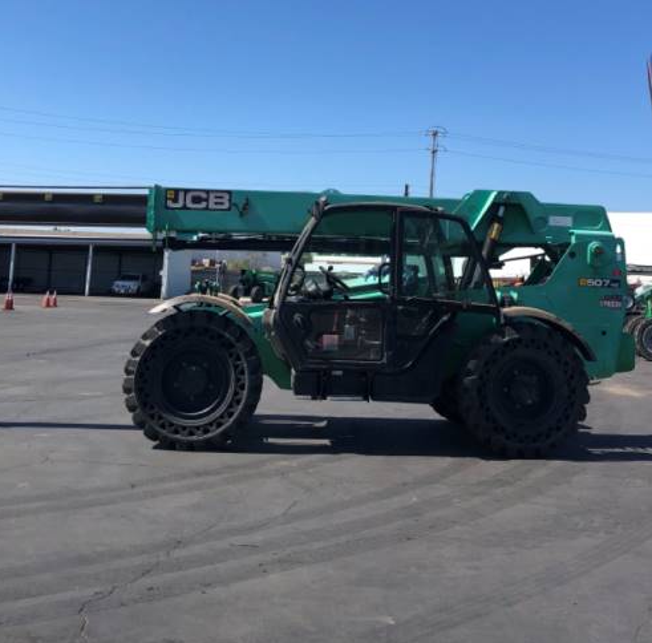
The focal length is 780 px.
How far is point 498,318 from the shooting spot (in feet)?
26.3

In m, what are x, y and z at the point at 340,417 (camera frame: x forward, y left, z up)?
(10.05, -0.19, -1.24)

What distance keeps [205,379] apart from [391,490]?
7.74ft

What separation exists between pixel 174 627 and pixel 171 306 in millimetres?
4505

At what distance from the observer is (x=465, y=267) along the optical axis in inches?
321

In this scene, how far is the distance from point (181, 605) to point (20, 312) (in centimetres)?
2905

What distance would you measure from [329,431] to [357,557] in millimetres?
4079

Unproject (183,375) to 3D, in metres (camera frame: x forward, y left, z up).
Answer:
(7.88, 1.44, -0.54)

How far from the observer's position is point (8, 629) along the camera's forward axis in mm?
3897

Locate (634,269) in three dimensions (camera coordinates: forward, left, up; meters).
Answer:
(23.47, -9.36, 1.59)

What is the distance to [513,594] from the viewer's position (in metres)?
4.50

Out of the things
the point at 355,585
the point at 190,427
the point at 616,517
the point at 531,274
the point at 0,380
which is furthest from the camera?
the point at 0,380

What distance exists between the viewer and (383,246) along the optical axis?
803 centimetres

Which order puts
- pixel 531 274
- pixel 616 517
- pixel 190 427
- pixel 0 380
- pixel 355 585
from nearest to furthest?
pixel 355 585 < pixel 616 517 < pixel 190 427 < pixel 531 274 < pixel 0 380

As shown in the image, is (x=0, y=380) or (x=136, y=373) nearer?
(x=136, y=373)

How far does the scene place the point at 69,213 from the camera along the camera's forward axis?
898 centimetres

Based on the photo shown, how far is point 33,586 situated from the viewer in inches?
174

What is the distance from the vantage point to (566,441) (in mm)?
8563

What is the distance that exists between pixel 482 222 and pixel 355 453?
288cm

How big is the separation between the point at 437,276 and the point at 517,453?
1.96m

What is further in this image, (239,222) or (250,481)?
(239,222)

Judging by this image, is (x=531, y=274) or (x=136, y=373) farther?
(x=531, y=274)

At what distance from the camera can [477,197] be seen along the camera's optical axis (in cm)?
854
